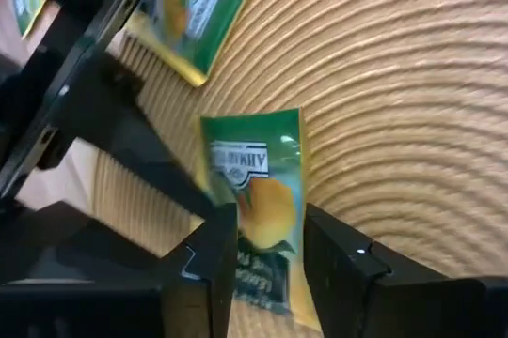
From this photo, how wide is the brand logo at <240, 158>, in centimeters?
That'd be about 1.7 cm.
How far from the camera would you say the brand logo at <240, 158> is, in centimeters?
11.1 cm or so.
